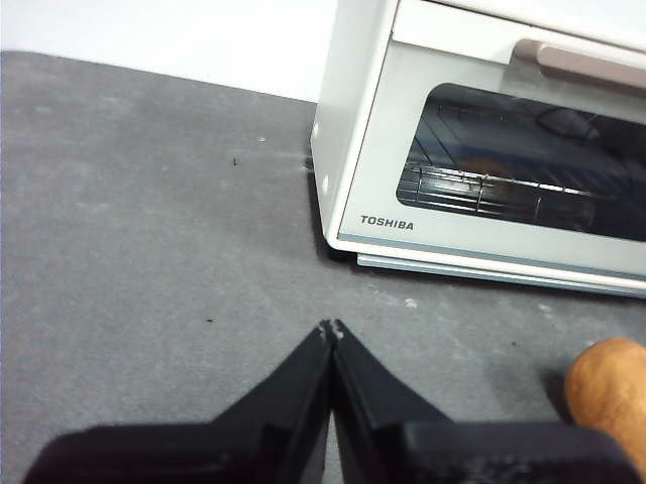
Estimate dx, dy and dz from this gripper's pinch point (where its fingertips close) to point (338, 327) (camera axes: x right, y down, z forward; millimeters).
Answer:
(1, -7, 0)

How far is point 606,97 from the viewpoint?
28.8cm

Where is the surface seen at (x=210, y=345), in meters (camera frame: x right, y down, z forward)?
(-0.071, 0.061, 0.273)

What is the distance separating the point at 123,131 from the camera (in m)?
0.491

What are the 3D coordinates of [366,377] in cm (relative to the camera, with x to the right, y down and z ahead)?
(0.7, 2.7, 9.3)

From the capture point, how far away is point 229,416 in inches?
3.15

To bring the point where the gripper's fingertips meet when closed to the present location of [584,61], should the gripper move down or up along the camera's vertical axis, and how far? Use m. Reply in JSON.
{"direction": "up", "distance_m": 0.128}

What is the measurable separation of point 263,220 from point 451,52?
20.9 centimetres

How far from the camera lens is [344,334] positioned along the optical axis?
11.8 centimetres

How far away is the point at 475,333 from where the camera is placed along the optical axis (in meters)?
0.335

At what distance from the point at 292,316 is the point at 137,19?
21.05 inches

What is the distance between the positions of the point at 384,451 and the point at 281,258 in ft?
0.994

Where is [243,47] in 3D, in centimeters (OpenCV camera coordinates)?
(-12.6, -28.4, 67.0)

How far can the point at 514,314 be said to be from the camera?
1.201 ft

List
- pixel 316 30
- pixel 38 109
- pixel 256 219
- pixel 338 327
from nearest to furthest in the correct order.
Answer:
pixel 338 327, pixel 256 219, pixel 38 109, pixel 316 30

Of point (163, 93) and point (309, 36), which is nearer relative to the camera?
point (163, 93)

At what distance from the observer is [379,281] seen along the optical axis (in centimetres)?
36.2

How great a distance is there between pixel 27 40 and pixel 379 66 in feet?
1.953

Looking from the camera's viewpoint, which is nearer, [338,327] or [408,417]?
[408,417]

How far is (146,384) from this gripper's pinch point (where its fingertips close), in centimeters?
16.1

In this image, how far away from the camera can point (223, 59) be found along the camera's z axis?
67.5 cm

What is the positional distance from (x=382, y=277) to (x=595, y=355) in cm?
15.4

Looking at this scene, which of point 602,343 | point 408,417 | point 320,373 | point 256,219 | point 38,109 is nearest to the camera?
point 408,417

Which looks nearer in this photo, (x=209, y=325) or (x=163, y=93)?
(x=209, y=325)

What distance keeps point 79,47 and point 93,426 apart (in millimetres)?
604

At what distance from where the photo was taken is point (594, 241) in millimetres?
360

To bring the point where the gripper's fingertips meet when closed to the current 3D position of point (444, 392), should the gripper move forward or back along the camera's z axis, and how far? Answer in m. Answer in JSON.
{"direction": "forward", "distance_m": 0.159}
